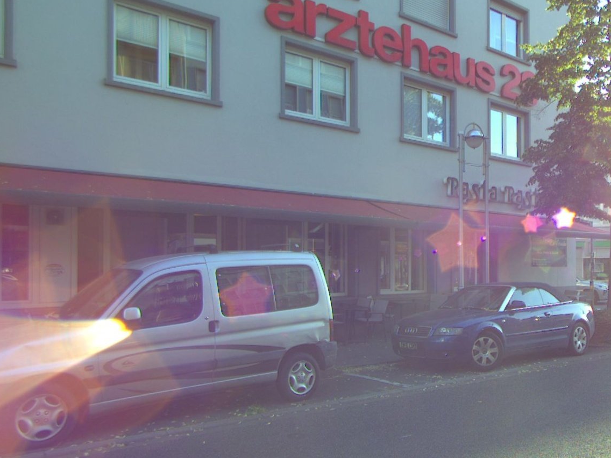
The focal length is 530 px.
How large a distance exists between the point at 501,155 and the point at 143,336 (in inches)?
503

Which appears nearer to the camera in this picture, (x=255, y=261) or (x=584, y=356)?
(x=255, y=261)

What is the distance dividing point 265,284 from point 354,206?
5144mm

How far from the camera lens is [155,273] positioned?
5.69 m

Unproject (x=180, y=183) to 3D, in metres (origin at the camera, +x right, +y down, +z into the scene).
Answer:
(-2.20, -0.78, 10.01)

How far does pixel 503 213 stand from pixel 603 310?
4.38 meters

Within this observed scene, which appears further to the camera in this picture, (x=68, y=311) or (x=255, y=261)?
(x=255, y=261)

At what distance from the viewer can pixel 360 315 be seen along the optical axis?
11.3 meters

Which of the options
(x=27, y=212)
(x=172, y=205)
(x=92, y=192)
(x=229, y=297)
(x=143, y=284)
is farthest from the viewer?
(x=27, y=212)

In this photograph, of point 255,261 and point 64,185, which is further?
point 64,185

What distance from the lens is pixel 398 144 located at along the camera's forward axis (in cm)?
1336

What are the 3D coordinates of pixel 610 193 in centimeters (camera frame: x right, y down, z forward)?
(667, -76, 1085)

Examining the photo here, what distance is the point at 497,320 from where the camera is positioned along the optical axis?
8.16 meters

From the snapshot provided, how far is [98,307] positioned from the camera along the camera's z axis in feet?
17.3

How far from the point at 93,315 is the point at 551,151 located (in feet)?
37.0

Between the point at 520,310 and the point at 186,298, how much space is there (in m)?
5.50

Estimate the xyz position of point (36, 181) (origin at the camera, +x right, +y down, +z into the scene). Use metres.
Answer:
(-3.77, -0.63, 8.20)

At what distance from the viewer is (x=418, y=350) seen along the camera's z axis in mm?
7918

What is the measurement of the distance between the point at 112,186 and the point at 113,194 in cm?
76

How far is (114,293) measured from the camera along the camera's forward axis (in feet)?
17.9

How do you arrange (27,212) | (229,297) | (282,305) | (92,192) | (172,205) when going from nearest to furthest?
(282,305), (229,297), (92,192), (172,205), (27,212)

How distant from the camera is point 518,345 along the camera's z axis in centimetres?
839

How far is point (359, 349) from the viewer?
9.73 metres
